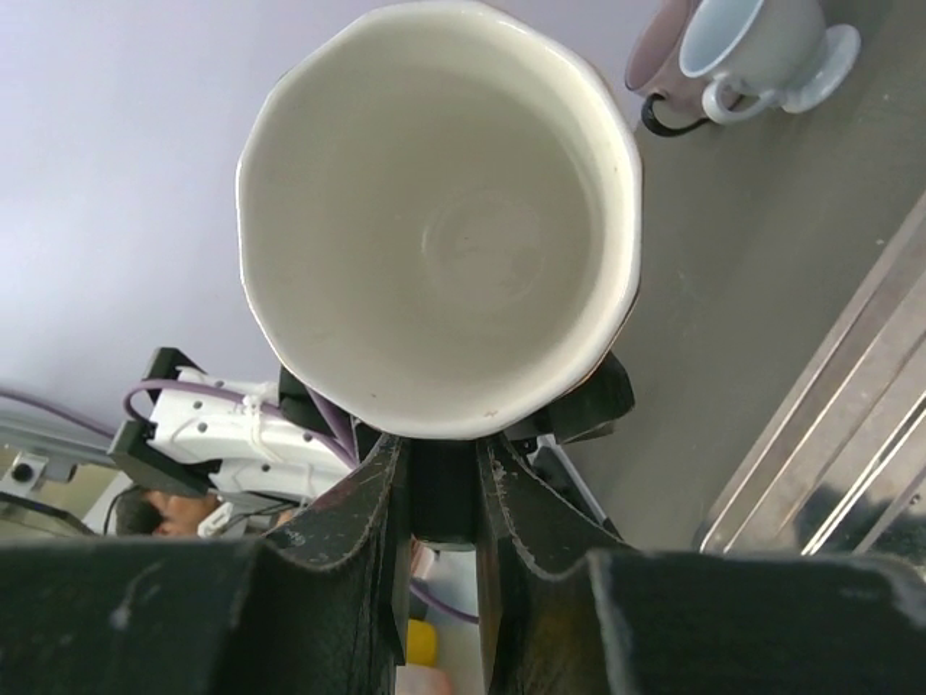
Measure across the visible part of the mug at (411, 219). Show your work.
Actual span ≈ 7.6 cm
Edge pixels: (239, 219), (638, 219)
Apparent span = 638 - 239 = 399 px
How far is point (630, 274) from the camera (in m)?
0.106
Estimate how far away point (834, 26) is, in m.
0.419
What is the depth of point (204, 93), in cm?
64.3
